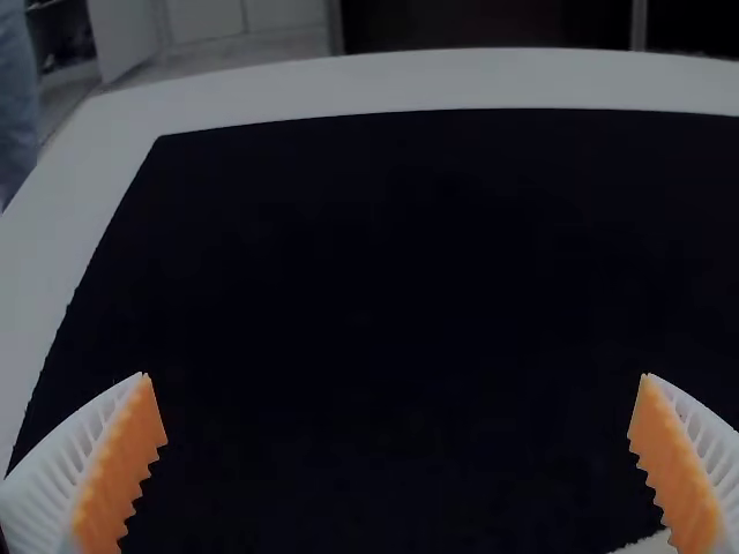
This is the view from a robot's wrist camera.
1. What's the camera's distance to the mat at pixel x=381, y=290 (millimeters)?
487 millimeters
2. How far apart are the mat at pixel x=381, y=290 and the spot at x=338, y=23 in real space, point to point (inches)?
44.9 inches
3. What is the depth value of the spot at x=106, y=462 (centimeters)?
9.5 centimeters
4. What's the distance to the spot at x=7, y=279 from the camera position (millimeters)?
537 millimeters
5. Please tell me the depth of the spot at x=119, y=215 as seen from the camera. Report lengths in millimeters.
593 millimeters
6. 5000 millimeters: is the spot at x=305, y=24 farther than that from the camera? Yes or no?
no
